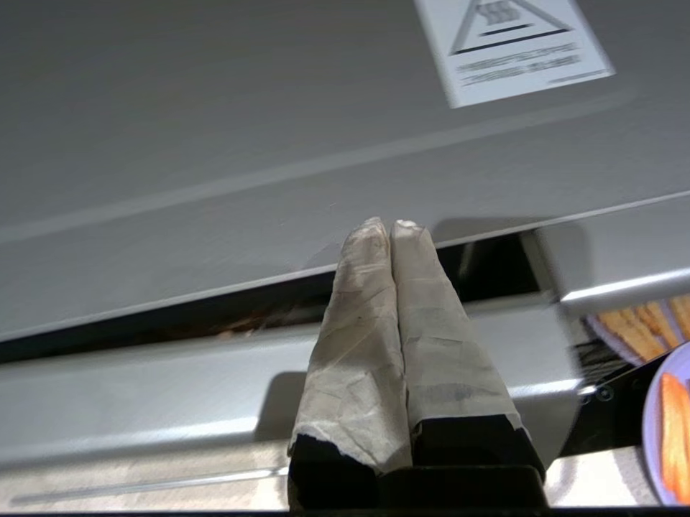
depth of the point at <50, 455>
0.150 meters

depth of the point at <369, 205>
0.181 meters

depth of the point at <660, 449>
0.355 meters

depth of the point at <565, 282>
0.163 meters

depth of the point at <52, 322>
0.166 meters

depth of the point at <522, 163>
0.186 meters

